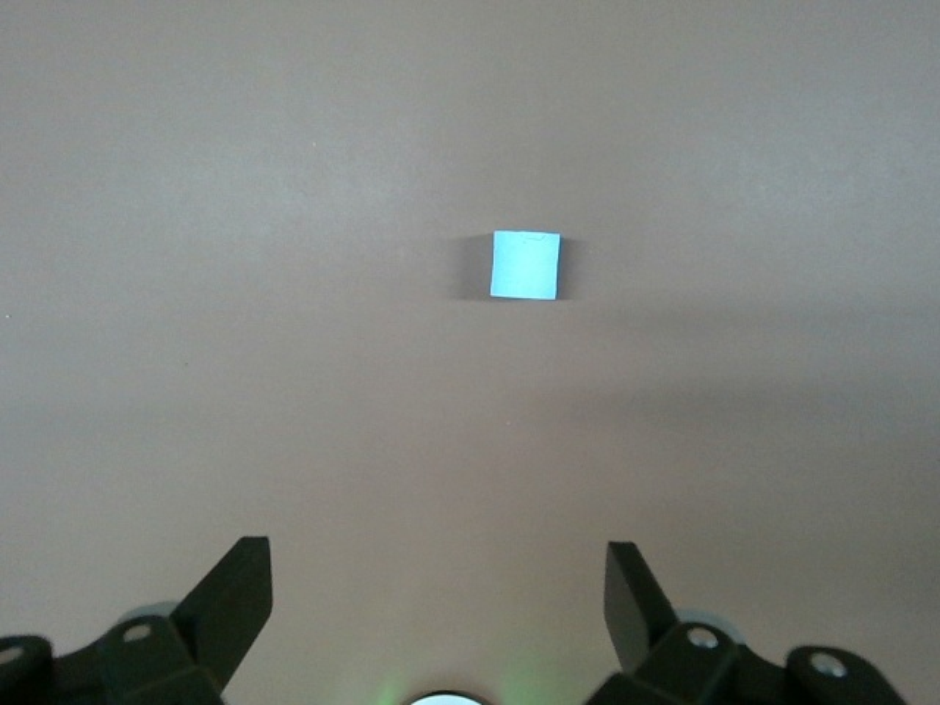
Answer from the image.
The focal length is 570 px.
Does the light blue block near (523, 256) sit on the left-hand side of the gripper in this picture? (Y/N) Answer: N
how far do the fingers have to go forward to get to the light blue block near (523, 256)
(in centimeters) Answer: 36.3 cm ahead.
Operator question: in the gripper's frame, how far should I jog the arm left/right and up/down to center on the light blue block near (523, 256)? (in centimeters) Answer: It's 5.4 cm right and 12.4 cm up in the gripper's frame.
